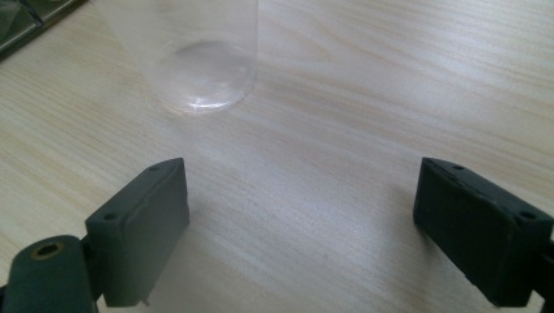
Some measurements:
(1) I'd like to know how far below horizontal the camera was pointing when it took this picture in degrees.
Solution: 62
